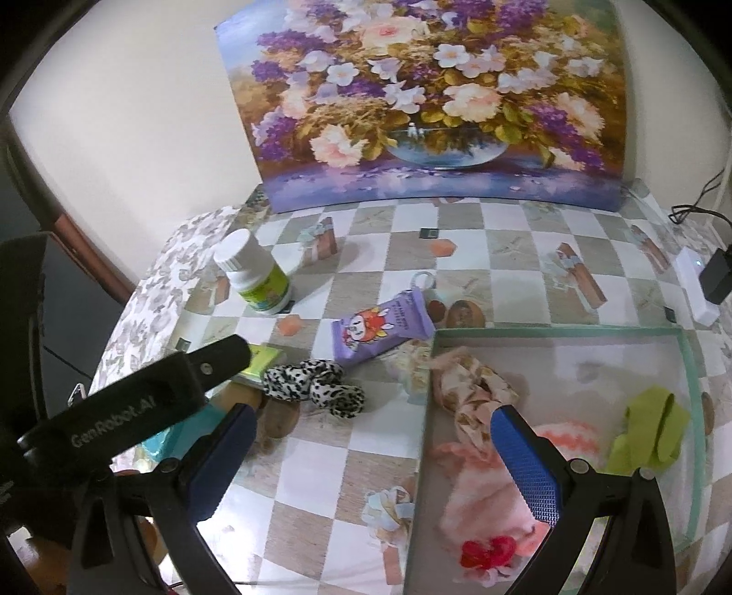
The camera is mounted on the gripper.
the white pill bottle at <251, 273> depth	10.9 inches.
farthest of the spot at <147, 379> and the spot at <459, 121>	The spot at <459, 121>.
depth of the purple cartoon pouch at <382, 332>	10.0 inches.
d(the flower painting at <434, 101>, the white pill bottle at <251, 273>)	12.4 inches.
the flower painting at <434, 101> depth estimate	10.9 inches.
closer one (the spot at <250, 456>, the spot at <302, 351>)	The spot at <250, 456>.
nearest to cam (the spot at <344, 550>|the spot at <491, 151>)	The spot at <344, 550>.
